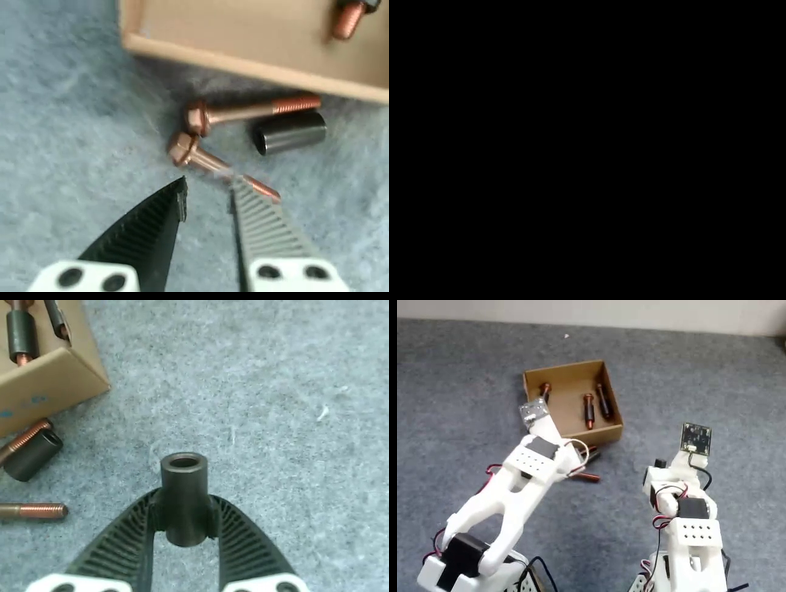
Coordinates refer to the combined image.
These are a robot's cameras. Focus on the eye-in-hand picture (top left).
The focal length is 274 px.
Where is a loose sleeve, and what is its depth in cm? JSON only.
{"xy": [290, 132], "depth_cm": 15.0}
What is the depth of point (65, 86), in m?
0.138
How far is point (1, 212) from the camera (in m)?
0.148
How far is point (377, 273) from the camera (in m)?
0.201
